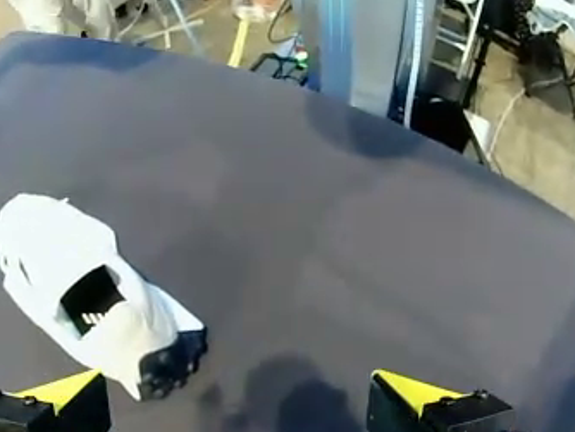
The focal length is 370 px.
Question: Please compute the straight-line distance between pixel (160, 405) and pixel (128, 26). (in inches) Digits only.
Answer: 98.1

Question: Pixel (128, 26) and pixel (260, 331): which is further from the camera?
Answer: pixel (128, 26)

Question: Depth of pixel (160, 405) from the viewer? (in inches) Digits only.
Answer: 11.1

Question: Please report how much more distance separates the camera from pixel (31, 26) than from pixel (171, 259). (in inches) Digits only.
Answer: 31.6

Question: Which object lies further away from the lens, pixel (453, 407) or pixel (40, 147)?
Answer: pixel (40, 147)

